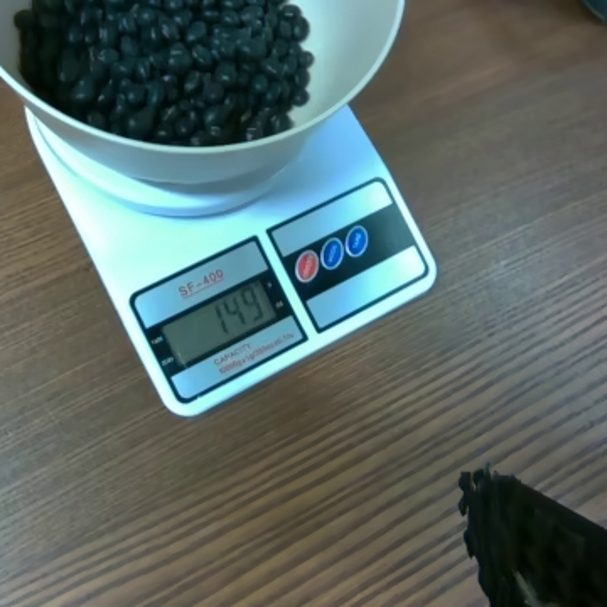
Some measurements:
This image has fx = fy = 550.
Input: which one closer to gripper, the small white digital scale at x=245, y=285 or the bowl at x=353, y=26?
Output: the small white digital scale
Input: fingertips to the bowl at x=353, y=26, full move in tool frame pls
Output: 2.2 inches to the right / 3.0 inches up / 7.5 inches forward
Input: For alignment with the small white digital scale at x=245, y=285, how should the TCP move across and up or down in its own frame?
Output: 0.4 inches to the right / 1.3 inches down
